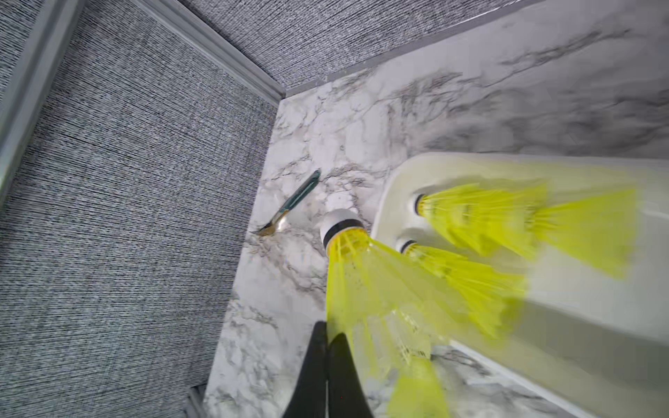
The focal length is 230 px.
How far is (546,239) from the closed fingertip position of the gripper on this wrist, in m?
0.210

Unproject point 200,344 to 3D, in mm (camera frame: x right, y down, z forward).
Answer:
(-308, 323, 573)

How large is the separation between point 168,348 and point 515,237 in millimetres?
670

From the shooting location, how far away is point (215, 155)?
0.568 meters

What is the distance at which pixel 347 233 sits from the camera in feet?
0.429

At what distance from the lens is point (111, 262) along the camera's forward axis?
0.447 meters

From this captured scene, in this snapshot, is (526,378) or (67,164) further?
(67,164)

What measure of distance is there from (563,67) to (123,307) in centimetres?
76.7

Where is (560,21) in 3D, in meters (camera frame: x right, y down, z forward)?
(0.264, -0.190, 0.262)

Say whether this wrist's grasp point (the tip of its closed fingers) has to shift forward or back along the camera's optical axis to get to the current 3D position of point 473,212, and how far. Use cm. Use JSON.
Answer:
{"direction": "forward", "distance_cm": 13.4}

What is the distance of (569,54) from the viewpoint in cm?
25.0

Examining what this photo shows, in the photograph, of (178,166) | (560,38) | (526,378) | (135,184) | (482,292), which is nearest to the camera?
(526,378)

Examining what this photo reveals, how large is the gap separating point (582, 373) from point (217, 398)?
584 millimetres

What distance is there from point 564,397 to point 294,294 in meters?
0.343

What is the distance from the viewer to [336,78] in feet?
1.645

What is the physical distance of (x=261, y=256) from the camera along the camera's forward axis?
1.678 ft

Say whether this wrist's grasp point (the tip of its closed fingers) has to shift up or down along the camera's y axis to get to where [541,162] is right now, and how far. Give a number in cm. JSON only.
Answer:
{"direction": "up", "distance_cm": 8.1}

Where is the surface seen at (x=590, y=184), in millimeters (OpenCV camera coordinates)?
(208, -13, 183)

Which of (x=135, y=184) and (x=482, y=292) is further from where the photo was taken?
(x=135, y=184)

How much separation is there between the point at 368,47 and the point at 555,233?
0.394m

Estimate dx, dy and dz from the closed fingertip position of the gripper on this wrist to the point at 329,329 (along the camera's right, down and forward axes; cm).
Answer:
(0.1, -0.7, -0.9)

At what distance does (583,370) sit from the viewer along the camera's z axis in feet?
0.624

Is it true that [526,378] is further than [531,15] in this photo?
No

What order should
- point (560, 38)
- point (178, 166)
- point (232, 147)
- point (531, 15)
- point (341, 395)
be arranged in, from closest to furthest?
point (341, 395), point (560, 38), point (531, 15), point (178, 166), point (232, 147)

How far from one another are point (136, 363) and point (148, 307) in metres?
0.106

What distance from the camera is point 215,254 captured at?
1.923 feet

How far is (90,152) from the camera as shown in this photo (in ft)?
1.358
